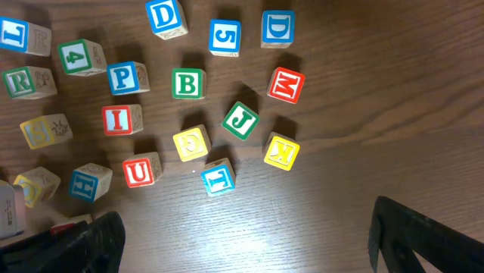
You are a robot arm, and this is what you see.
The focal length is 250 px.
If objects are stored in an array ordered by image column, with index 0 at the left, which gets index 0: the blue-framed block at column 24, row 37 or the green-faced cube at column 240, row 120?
The blue-framed block.
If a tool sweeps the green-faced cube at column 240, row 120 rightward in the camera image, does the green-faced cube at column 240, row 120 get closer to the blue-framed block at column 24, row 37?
No.
